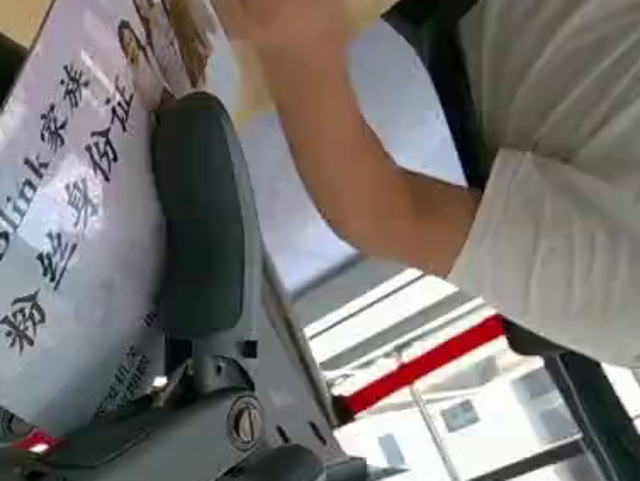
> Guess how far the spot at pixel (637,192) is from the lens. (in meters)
0.68
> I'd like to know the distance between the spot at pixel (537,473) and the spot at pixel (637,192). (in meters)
3.24
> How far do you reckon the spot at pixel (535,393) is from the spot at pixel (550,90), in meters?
3.22
